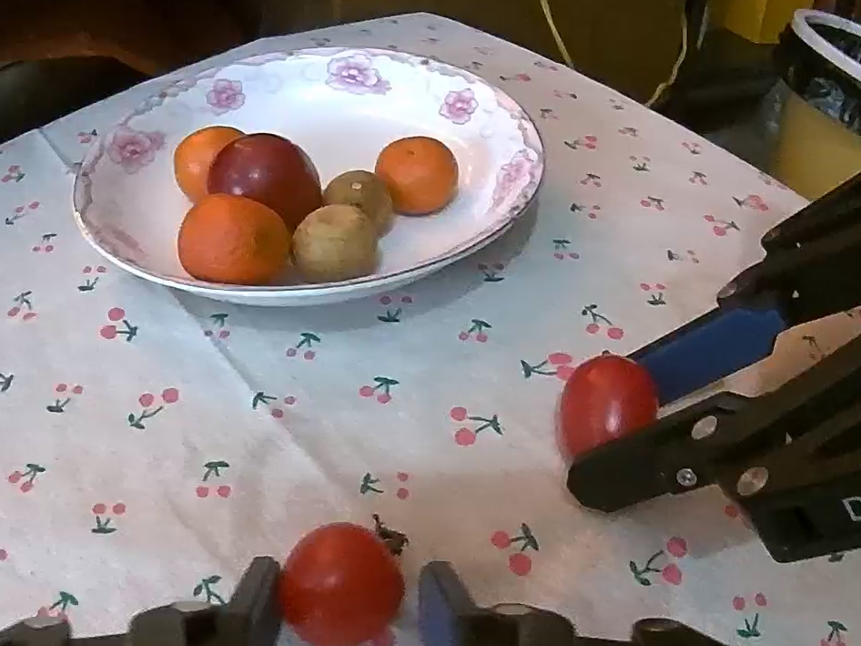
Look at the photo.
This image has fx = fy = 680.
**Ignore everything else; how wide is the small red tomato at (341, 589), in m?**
0.027 metres

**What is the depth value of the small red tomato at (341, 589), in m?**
0.141 metres

